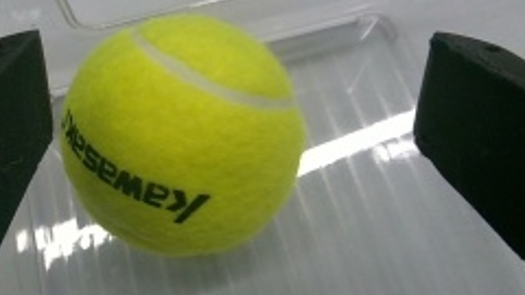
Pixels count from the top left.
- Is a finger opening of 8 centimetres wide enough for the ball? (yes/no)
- yes
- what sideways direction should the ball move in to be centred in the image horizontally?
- right
